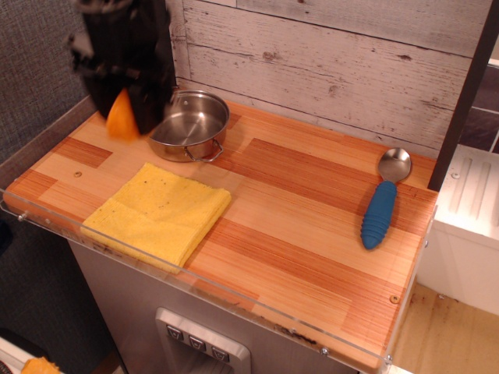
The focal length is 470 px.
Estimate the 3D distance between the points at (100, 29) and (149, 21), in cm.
4.0
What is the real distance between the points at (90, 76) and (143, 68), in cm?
5.4
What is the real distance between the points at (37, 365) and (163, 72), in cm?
20.4
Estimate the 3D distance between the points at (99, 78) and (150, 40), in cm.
5.2
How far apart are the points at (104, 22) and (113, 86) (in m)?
0.06
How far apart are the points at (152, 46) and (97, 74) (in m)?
0.05
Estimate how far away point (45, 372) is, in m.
0.26
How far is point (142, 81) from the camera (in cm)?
35.3
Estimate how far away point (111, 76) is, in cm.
37.1
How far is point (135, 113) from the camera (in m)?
0.37
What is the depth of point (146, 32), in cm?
35.7
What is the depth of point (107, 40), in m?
0.34
